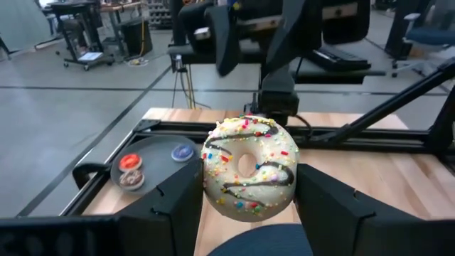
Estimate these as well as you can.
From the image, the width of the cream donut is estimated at four centimetres.
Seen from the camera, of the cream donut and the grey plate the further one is the grey plate.
